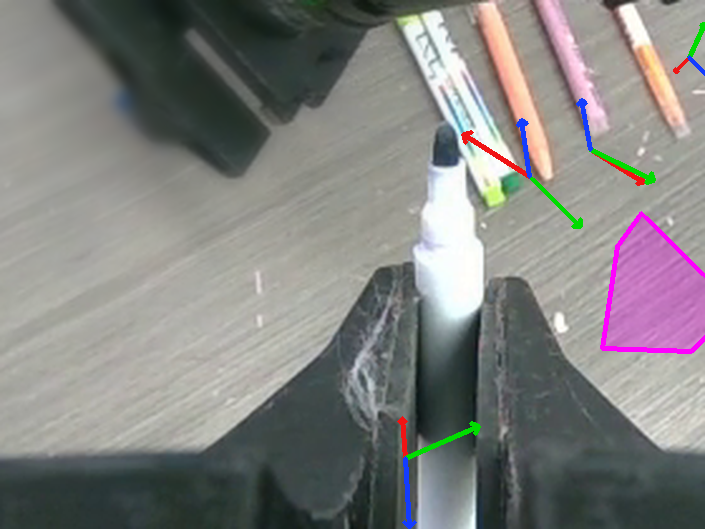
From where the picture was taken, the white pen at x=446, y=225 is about 121 mm away.
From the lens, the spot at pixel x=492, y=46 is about 480 mm away.
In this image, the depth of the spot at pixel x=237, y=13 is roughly 307 mm.
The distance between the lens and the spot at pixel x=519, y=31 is 491 mm.
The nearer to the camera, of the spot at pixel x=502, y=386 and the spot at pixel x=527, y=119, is the spot at pixel x=502, y=386.
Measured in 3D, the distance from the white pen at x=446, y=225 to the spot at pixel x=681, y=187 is 390 mm.
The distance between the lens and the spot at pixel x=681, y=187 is 479 mm.
